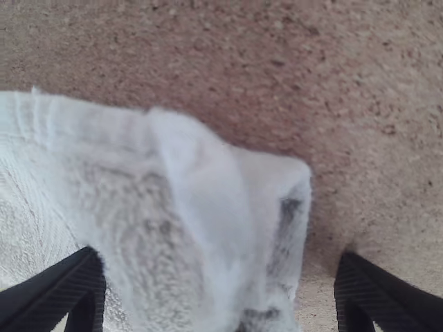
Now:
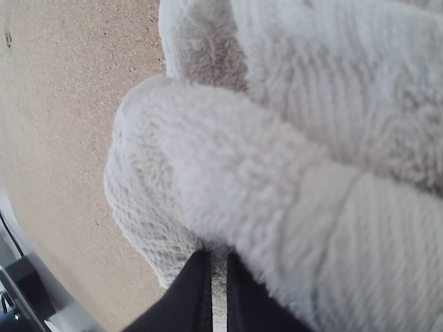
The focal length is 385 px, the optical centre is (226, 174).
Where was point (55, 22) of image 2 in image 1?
out of view
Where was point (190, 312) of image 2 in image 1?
on the gripper
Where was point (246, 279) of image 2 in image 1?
on the gripper
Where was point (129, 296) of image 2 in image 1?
out of view
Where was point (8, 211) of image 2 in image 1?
out of view
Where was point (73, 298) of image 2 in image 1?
out of view
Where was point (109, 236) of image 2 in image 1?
out of view
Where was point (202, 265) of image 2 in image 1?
on the gripper
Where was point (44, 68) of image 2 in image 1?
out of view
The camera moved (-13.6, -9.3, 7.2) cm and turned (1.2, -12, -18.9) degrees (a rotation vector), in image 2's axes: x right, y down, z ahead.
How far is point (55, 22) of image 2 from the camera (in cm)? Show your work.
In image 1: out of view, so can't triangulate
Depth by eye ~ 16.0 cm
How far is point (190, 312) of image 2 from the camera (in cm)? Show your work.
In image 1: it moves with the camera, so can't triangulate
Depth by eye ~ 6.0 cm
